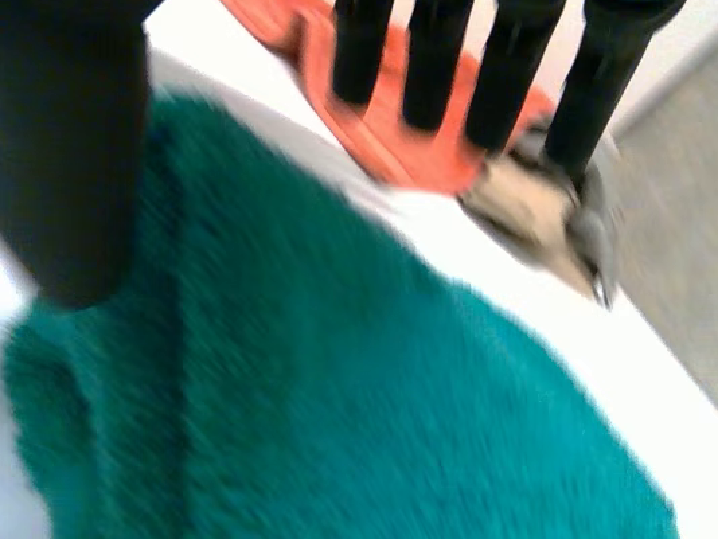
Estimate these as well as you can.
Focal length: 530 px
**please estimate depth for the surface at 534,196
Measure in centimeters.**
Approximately 49.6 centimeters

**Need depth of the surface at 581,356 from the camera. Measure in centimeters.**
Approximately 44.6 centimeters

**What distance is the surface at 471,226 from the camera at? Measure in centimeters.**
Approximately 49.5 centimeters

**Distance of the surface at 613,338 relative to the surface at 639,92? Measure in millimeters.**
Approximately 505 millimeters

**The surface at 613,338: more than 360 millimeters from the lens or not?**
Yes

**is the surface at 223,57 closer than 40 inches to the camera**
Yes

